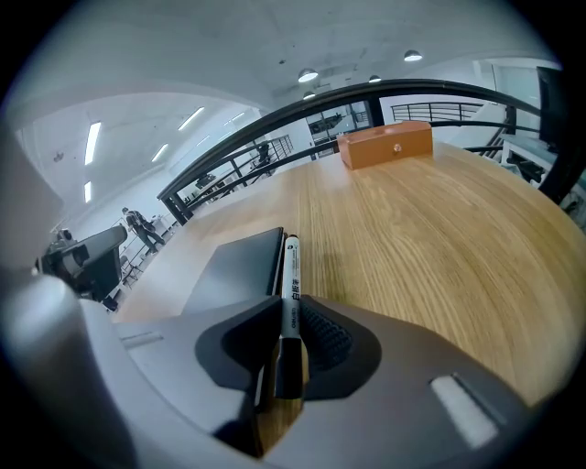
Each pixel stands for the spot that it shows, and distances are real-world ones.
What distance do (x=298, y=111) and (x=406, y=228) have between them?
2.129ft

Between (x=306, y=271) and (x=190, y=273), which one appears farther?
(x=190, y=273)

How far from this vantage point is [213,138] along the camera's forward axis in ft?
12.814

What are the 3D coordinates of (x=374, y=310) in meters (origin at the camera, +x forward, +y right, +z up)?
(0.095, 0.066, -0.067)

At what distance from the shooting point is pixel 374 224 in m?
0.166

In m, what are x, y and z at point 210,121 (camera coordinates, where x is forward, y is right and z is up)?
(3.509, -2.802, 3.604)

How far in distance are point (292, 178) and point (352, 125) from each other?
20.666ft

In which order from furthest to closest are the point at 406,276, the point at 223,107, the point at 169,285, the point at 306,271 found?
the point at 223,107, the point at 169,285, the point at 306,271, the point at 406,276

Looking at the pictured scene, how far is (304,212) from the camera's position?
254 mm

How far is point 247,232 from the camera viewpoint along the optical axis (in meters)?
0.283

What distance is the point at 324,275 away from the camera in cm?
14.2

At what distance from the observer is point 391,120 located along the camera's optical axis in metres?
3.682

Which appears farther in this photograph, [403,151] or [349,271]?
[403,151]

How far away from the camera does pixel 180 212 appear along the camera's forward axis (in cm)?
98.4

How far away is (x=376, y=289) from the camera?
0.354 feet

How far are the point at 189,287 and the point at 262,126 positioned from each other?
2.256 feet

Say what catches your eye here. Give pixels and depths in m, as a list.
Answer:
- white black-capped marker pen [291, 276]: 0.118 m

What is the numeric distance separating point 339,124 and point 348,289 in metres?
6.596
